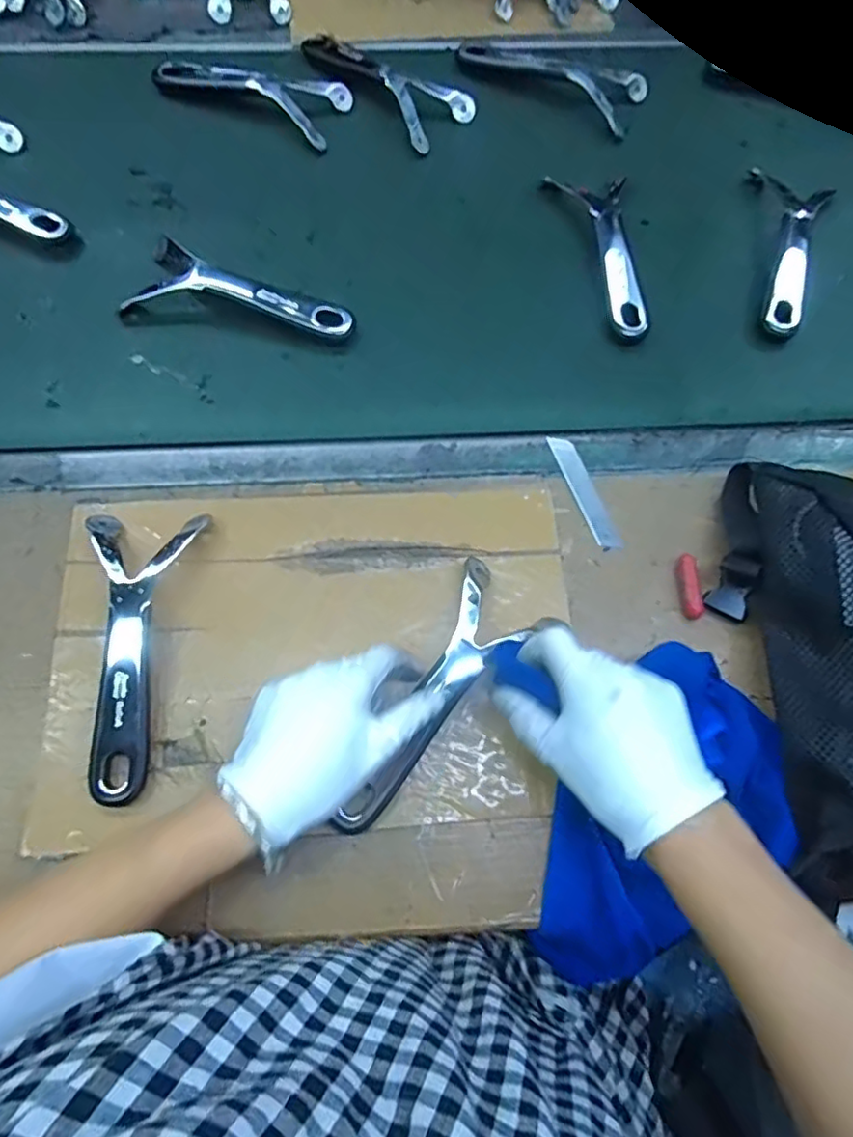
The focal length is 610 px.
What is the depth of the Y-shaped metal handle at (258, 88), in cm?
61.8
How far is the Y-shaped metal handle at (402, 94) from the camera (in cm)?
63.2
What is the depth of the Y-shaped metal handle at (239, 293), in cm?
52.3
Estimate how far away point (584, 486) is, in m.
0.479
